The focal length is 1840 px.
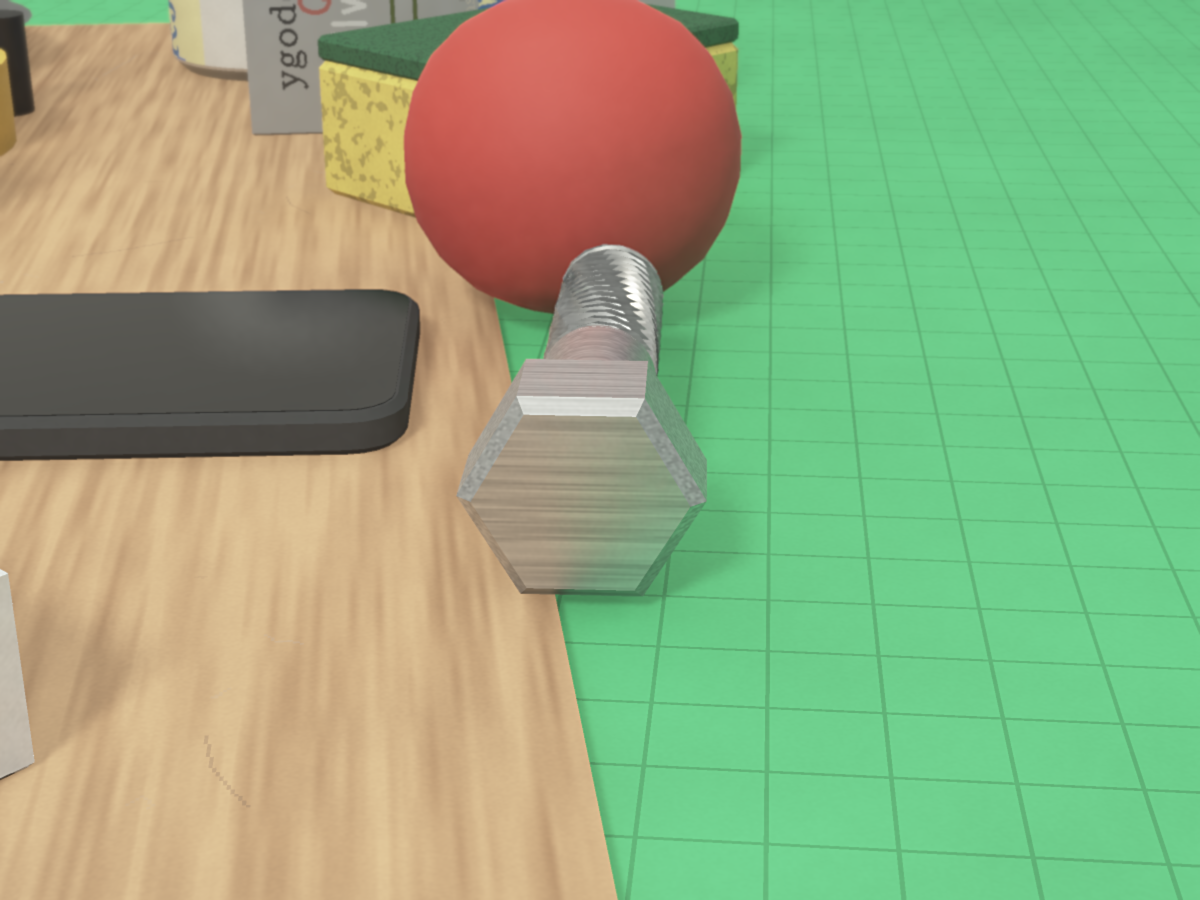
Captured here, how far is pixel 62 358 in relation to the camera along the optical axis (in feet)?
1.111

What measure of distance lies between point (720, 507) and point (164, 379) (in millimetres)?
103

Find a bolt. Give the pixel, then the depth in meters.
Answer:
[589, 444], 0.258 meters

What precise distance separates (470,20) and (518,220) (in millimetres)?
48

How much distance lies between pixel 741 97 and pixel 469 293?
22.5cm

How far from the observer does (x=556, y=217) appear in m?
0.352

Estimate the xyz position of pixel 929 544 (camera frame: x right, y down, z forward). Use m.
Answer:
(0.052, 0.015, 0.292)

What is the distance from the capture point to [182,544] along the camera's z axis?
28.5 cm

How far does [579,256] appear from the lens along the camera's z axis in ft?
1.139

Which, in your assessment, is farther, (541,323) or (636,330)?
(541,323)

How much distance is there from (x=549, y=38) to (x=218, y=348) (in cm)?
8.7

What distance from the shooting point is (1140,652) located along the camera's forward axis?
259 mm

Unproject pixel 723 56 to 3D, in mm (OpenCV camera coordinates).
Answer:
(32, -103, 482)

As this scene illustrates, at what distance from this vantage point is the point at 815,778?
23.0 cm

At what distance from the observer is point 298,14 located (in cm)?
52.3

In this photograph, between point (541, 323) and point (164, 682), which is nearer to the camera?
point (164, 682)

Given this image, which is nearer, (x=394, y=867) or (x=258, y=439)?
(x=394, y=867)

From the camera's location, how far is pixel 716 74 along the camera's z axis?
0.370m
